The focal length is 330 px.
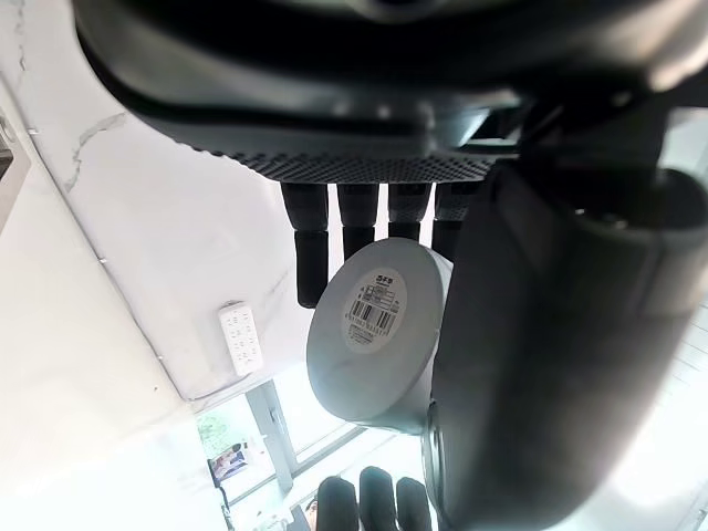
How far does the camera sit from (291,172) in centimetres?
8.5

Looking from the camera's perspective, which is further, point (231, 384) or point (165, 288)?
point (231, 384)

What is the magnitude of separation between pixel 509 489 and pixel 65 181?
730 mm

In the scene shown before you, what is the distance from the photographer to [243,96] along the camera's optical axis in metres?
0.053

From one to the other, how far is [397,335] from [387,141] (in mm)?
64

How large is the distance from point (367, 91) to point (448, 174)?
0.118 ft

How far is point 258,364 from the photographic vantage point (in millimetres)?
951

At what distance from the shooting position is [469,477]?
0.205ft

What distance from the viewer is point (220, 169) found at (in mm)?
656

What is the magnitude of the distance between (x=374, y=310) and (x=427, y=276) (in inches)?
0.93

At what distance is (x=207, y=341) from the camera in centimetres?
82.2

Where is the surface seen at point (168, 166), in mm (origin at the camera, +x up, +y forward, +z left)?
(207, 604, 373)

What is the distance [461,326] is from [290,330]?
0.964 m

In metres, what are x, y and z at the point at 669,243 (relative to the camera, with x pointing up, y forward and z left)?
(0.004, 0.040, -0.036)

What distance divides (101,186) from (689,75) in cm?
73.5

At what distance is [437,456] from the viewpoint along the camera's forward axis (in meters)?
0.076

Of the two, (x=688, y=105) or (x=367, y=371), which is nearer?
(x=688, y=105)

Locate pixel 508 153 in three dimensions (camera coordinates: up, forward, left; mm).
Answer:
(24, 63, -26)

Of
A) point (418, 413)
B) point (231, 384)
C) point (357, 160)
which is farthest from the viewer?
point (231, 384)

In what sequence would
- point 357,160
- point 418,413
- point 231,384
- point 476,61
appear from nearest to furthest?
point 476,61 < point 357,160 < point 418,413 < point 231,384

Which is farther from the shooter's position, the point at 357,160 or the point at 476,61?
the point at 357,160

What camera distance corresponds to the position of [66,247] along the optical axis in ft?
1.826

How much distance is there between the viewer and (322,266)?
16.3 cm
